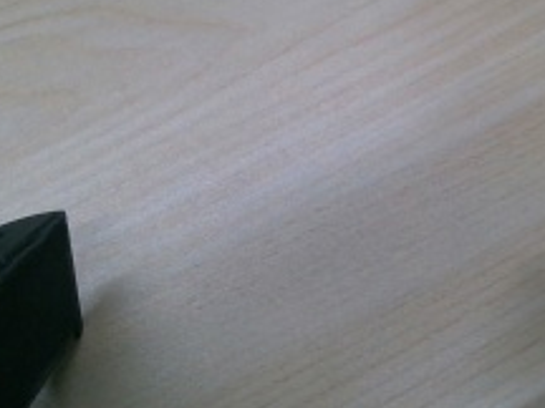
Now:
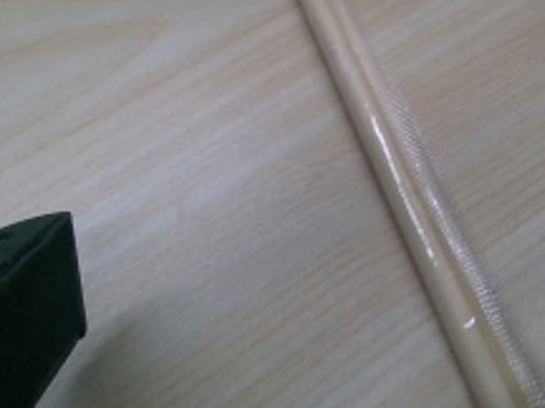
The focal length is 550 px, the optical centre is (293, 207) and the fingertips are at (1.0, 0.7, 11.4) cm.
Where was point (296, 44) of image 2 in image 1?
out of view
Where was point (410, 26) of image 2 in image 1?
out of view
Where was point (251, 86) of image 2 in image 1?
[535, 10]
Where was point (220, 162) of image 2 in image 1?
[511, 81]
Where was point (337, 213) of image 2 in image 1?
out of view
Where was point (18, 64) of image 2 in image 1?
out of view
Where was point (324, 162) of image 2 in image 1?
out of view
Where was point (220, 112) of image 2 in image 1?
[506, 33]
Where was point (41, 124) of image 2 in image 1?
[330, 31]
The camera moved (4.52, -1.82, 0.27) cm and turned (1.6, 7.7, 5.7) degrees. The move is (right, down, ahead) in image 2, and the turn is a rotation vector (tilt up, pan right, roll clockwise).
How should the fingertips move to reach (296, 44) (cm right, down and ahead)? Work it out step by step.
Match in image 1: out of view, so can't triangulate
Depth by eye ≈ 14.2 cm
Right of the camera = (x - centre x) * depth / focal length = (296 - 293) * 14.2 / 550 = 0.1 cm
Down from the camera = (y - centre y) * depth / focal length = (44 - 207) * 14.2 / 550 = -4.2 cm
Offset = (right, down, depth) - fingertips = (0.1, -4.2, 14.2) - (1.0, 0.7, 11.4) = (-0.9, -4.9, 2.8) cm
Between the fingers? no
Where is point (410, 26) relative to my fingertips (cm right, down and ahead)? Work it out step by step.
Match in image 1: out of view, so can't triangulate
Depth by eye ≈ 14.8 cm
Right of the camera = (x - centre x) * depth / focal length = (410 - 293) * 14.8 / 550 = 3.1 cm
Down from the camera = (y - centre y) * depth / focal length = (26 - 207) * 14.8 / 550 = -4.9 cm
Offset = (right, down, depth) - fingertips = (3.1, -4.9, 14.8) - (1.0, 0.7, 11.4) = (2.1, -5.6, 3.4) cm
Between the fingers? no
